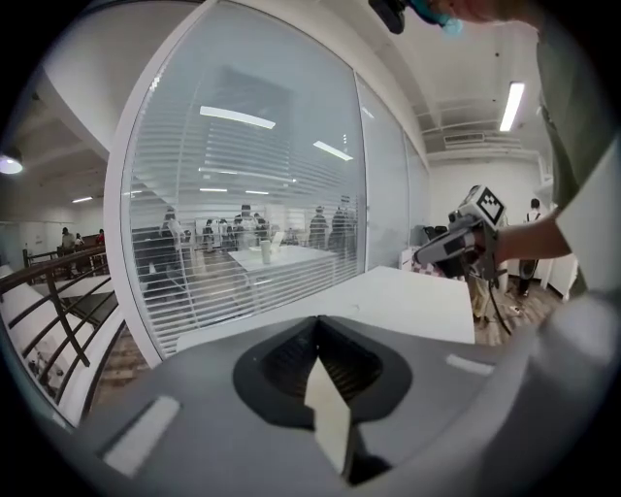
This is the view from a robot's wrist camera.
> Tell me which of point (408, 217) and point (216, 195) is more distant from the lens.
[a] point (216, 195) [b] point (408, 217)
[b]
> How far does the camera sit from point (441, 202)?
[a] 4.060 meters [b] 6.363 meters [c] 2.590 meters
[c]
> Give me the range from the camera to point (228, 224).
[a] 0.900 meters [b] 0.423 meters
[b]
